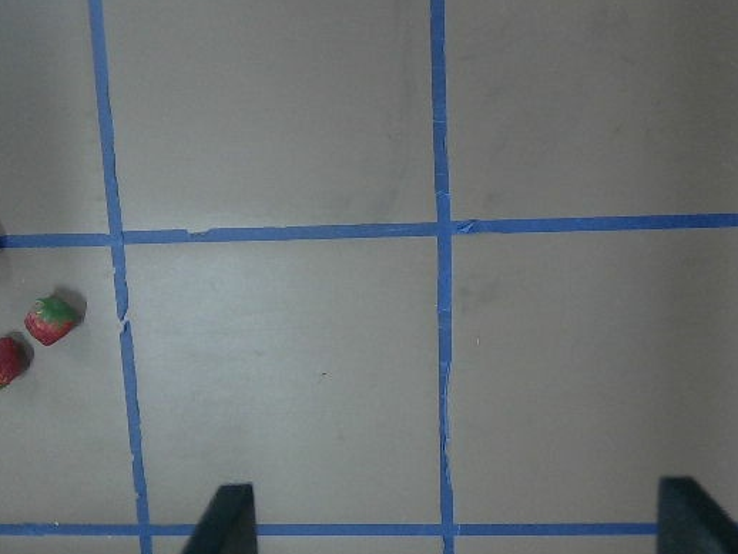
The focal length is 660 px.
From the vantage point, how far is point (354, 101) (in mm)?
466

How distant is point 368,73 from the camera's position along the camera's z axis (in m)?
0.461

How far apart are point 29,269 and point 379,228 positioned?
0.268m

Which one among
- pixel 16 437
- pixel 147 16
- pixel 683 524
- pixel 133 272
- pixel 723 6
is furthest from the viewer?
pixel 16 437

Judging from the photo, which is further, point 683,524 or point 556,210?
point 556,210

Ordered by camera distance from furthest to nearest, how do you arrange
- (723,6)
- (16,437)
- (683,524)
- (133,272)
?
(16,437) → (133,272) → (723,6) → (683,524)

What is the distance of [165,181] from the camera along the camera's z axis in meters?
0.490

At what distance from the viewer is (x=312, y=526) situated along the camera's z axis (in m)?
0.532

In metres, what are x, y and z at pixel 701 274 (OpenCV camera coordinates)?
(0.240, -0.002, 0.465)

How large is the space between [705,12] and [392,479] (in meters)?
0.406

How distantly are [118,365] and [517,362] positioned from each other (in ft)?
0.998

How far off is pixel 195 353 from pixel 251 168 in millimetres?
148

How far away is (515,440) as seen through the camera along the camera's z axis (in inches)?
19.79

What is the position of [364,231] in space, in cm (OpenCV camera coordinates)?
(-0.4, -3.3, 48.3)

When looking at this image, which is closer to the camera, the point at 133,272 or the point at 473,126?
the point at 473,126

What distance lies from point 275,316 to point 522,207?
0.199 metres

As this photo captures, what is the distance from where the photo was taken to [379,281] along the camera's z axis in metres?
0.489

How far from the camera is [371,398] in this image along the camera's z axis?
19.95 inches

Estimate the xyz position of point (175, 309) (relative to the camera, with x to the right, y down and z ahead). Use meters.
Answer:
(-0.145, 0.025, 0.508)

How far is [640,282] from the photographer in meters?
0.471

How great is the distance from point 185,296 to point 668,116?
37.3 cm

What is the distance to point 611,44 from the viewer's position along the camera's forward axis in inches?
17.39
